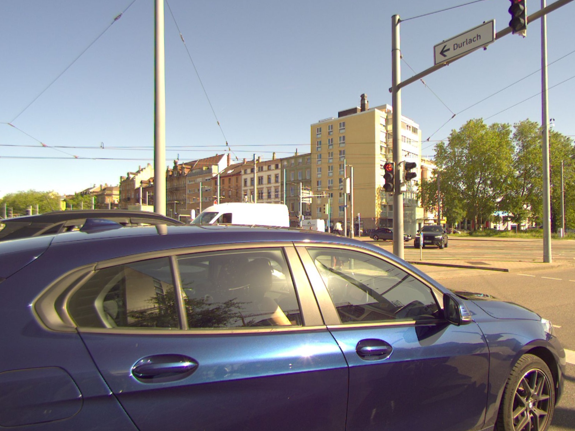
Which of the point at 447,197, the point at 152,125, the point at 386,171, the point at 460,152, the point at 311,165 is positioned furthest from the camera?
the point at 311,165

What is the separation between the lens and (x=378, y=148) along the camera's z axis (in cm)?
6880

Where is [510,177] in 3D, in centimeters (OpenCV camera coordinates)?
(3731, -602, 5996)

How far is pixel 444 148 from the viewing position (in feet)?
225

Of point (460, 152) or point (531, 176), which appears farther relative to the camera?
point (460, 152)

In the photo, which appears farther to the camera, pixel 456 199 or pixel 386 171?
pixel 456 199

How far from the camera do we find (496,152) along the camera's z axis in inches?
2224

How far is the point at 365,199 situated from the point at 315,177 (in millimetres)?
13116

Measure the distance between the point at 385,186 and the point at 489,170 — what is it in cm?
5788

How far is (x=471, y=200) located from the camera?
66146 millimetres

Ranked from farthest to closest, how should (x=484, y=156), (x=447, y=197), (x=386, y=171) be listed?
(x=447, y=197) > (x=484, y=156) > (x=386, y=171)

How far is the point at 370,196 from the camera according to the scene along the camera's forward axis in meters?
67.9

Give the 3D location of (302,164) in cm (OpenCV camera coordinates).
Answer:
(338, -1065, 7974)

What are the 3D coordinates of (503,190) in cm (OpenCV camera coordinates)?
(3794, -427, 6295)

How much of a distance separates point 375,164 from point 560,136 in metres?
37.8

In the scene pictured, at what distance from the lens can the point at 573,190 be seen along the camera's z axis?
198 ft

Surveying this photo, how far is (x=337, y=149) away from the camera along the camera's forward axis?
73522 mm

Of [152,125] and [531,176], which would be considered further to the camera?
[531,176]

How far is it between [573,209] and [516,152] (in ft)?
46.6

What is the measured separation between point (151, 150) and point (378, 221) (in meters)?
63.7

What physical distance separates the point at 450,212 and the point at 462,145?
13.7 metres

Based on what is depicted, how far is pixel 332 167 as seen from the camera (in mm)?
74093

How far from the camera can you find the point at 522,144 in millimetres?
64665
